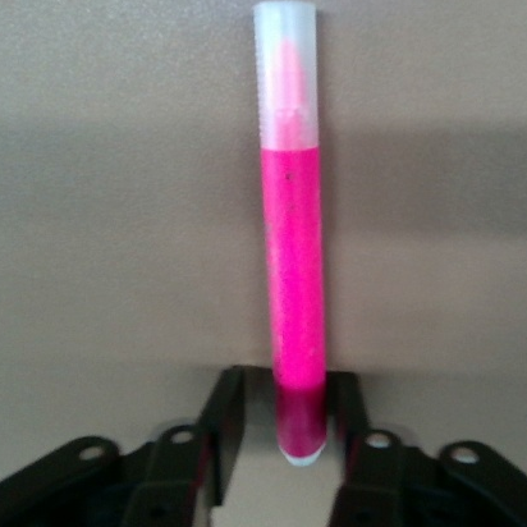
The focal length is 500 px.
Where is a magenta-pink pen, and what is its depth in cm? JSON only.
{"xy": [285, 22], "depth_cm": 12.2}
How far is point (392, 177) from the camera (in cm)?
13.7
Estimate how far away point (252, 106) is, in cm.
13.5
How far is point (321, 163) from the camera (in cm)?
13.7
